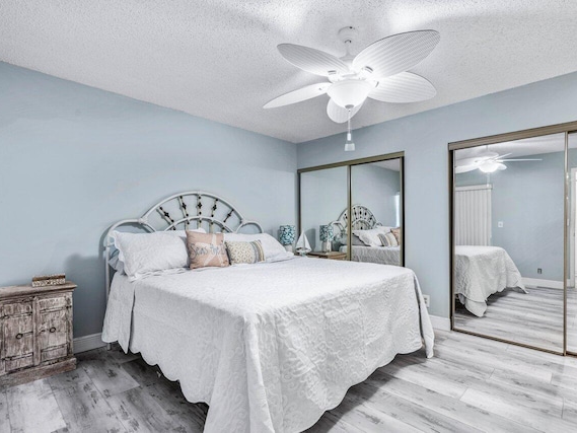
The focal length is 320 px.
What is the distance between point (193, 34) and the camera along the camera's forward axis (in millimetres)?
2122

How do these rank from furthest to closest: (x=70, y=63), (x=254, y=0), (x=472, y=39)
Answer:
(x=70, y=63), (x=472, y=39), (x=254, y=0)

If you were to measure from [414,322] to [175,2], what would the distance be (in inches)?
112

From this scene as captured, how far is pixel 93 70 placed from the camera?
2.66 metres

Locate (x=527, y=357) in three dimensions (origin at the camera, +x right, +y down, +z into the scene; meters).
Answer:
(2.05, 1.21, 2.62)

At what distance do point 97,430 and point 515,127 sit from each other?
12.9ft

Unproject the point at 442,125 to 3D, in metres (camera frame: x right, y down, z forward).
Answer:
(1.67, -0.99, 3.35)

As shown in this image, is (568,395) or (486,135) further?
(486,135)

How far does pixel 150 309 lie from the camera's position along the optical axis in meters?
2.28

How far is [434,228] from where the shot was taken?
134 inches

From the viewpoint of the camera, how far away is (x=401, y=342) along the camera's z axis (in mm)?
2517

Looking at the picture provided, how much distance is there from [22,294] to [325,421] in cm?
228

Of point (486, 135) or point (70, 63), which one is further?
point (486, 135)

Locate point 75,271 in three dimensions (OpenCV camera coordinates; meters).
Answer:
(-1.89, 0.49, 2.90)

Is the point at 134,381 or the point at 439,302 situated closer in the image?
the point at 134,381

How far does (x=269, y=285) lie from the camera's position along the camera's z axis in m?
2.15

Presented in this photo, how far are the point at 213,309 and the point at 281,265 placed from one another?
1.46 metres

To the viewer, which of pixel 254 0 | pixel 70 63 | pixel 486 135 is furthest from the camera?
pixel 486 135

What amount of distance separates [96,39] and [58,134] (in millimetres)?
1061

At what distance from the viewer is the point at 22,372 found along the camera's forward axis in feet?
7.74

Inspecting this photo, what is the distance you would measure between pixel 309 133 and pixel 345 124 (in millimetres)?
601

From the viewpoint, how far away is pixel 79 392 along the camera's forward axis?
7.26 feet

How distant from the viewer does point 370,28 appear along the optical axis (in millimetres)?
1998
